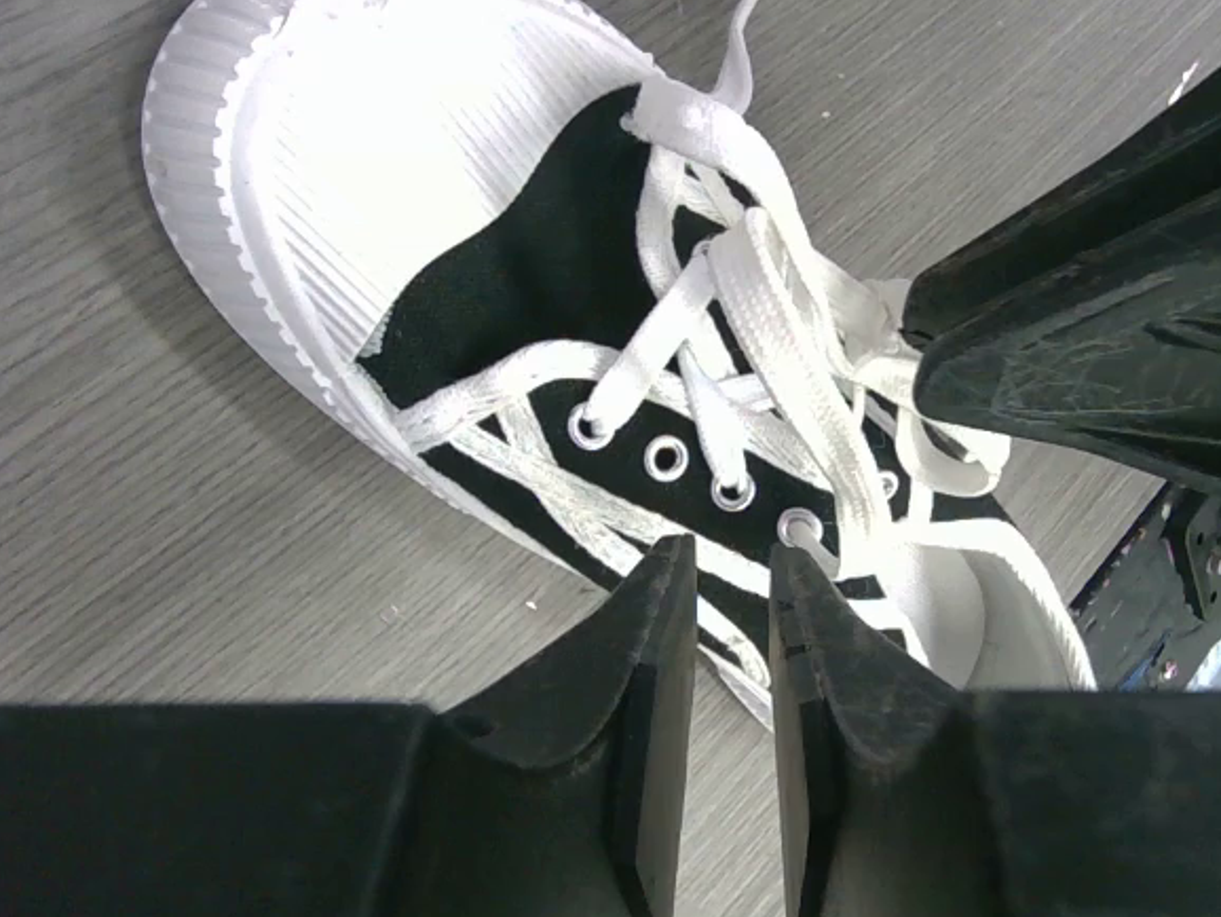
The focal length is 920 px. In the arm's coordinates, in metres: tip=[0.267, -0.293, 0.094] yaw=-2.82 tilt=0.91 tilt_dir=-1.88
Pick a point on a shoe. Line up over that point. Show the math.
Shoe: pixel (484, 227)
Where the gripper would land: (641, 520)
Error right in the image ≈ -0.023 m
Error up in the image ≈ 0.053 m
Image right, in the arm's axes = (cos(yaw), sin(yaw)) = (cos(-2.82), sin(-2.82)) = (-0.949, -0.316)
Image up, in the arm's axes = (-sin(yaw), cos(yaw)) = (0.316, -0.949)
Move = error right × image right + error up × image up = -0.023 × (-0.949, -0.316) + 0.053 × (0.316, -0.949) = (0.039, -0.043) m
Target = tip + move = (0.267, -0.293) + (0.039, -0.043) = (0.306, -0.336) m
Distance to move = √(0.039² + (-0.043)²) = 0.058 m
Lined up before the move (within 0.02 m)? 0.058 ≥ 0.02, so no
